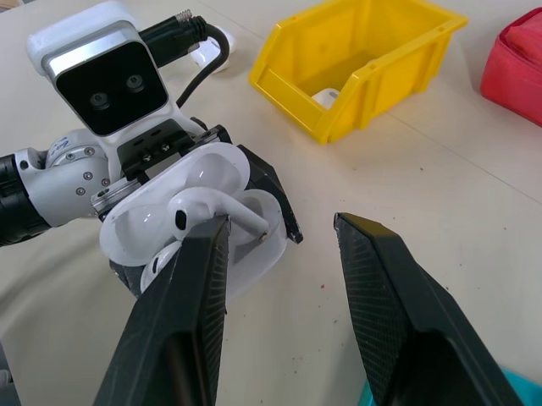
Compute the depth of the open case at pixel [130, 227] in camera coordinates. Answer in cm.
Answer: 11.0 cm, roughly.
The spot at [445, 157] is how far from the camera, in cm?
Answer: Estimated at 32.2 cm.
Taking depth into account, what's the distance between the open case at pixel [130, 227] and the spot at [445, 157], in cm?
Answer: Estimated: 30.9 cm.
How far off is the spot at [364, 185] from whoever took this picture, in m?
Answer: 0.307 m from the camera.
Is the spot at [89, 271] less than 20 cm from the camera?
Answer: no
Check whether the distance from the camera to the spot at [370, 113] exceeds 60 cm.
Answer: no
